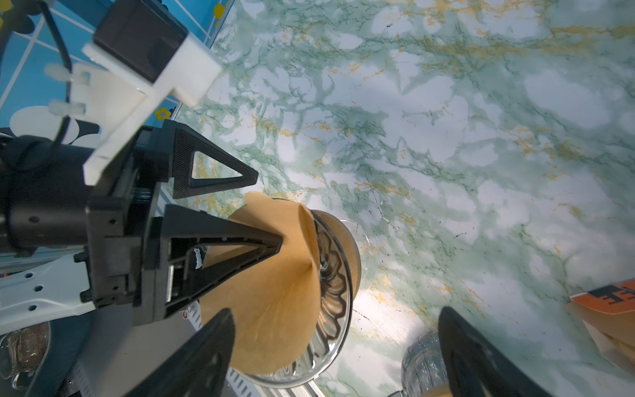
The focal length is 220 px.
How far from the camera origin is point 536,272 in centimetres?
24.0

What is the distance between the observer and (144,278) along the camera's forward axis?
0.371 ft

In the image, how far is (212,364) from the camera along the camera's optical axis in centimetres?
8.4

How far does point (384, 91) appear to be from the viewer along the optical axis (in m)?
0.316

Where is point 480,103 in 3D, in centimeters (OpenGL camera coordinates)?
(17.5, 10.3, -27.1)

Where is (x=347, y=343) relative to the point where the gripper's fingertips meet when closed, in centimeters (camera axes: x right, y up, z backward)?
(1.6, -14.6, -21.4)

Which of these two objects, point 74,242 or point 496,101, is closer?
point 74,242

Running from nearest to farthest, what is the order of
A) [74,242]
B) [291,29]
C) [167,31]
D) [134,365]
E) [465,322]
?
[465,322]
[167,31]
[74,242]
[291,29]
[134,365]

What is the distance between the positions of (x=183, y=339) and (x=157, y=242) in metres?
0.427

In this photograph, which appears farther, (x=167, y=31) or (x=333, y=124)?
(x=333, y=124)

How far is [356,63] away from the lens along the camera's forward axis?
0.334 metres

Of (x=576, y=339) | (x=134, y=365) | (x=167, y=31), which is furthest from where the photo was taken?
(x=134, y=365)

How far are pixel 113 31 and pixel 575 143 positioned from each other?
1.245 feet

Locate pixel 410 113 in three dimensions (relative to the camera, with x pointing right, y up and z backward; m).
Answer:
(0.100, 0.101, -0.300)

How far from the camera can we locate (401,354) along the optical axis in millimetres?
283

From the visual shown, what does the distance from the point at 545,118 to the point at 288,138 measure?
0.335m

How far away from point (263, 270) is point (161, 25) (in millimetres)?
154

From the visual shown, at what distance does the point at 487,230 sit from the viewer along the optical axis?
0.259m

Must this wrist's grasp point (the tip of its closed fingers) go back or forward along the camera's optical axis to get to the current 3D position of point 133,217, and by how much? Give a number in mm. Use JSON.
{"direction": "forward", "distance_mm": 35}

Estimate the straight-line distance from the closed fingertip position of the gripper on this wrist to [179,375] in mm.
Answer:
55

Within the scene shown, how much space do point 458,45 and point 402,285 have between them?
300mm

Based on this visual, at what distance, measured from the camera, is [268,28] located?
401 millimetres

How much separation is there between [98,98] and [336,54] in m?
0.306

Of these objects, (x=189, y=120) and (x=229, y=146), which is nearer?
(x=229, y=146)

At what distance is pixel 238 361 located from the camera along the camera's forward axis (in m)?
0.144

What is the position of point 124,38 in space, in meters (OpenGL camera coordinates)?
(-0.095, 0.065, -0.098)

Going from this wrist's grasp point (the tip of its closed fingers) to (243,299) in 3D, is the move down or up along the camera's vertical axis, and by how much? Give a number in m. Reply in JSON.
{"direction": "down", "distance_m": 0.027}
